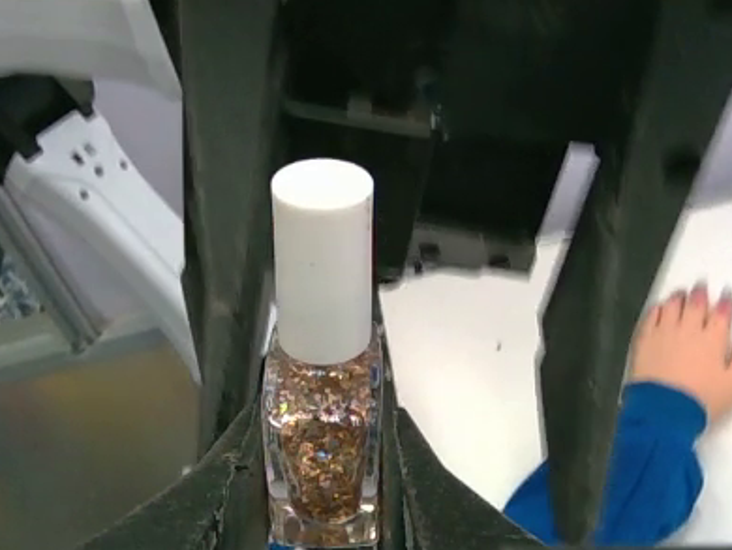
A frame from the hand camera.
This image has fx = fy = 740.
how far is the nails near (x=702, y=293) from the surface at (x=693, y=214) in real life
around 14.0 cm

which of the polish bottle near (x=321, y=434) and the nails near (x=702, y=293) does the camera see from farther away
the nails

How far back from the lens is the white cap near (x=321, y=256)?
around 10.7 cm

What distance separates the white cap near (x=321, y=256) from the polish bottle near (x=321, y=434)?
around 3.0 cm

how far away is the surface at (x=693, y=214) from the camera in this shot
around 73.8 cm

What's the straight distance from the surface at (x=132, y=391) over to the surface at (x=355, y=263)?
around 66.8 cm

Is the surface at (x=355, y=263) out past 6 cm from the camera? (yes/no)
yes

For my depth test, please say which of the surface at (x=132, y=391) and the surface at (x=284, y=487) is the farther object.
the surface at (x=132, y=391)

